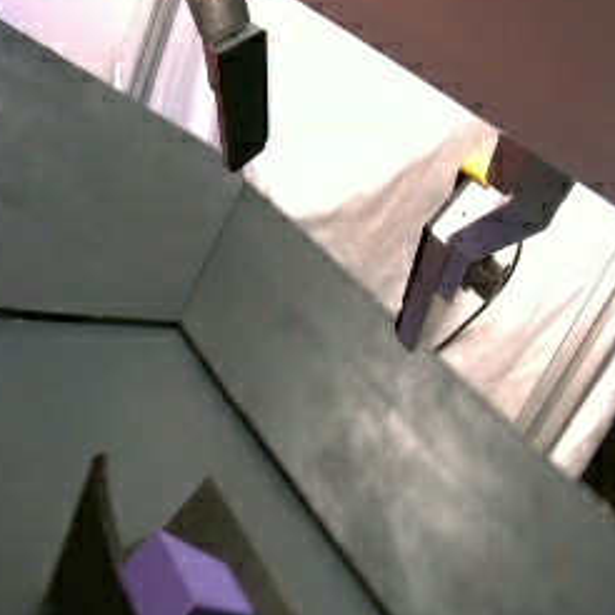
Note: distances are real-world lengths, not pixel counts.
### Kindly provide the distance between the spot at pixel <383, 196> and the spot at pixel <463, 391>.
25.2 cm

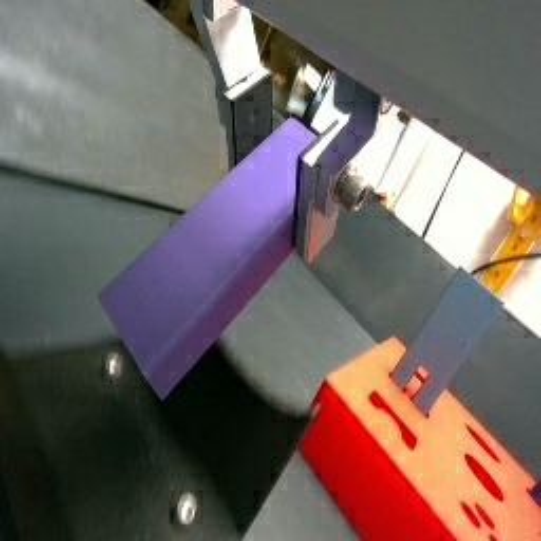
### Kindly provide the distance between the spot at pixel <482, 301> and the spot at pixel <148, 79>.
41.3 cm

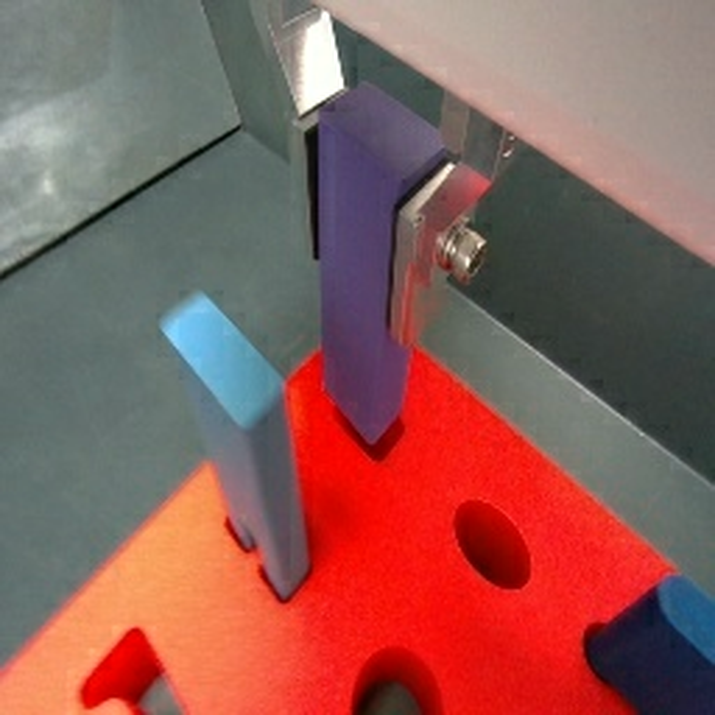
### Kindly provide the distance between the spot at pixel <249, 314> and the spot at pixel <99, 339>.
11.3 cm

